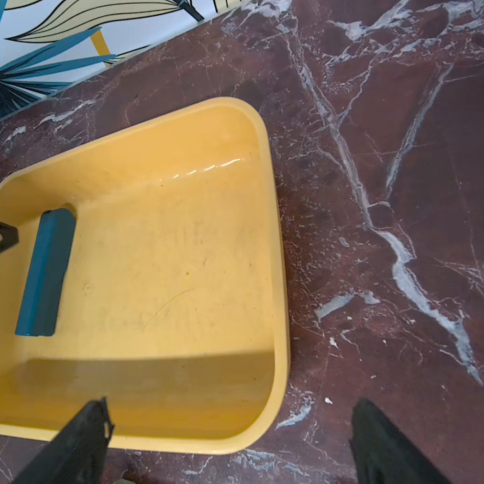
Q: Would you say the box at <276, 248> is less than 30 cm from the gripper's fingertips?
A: yes
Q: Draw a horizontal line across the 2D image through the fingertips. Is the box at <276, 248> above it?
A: yes
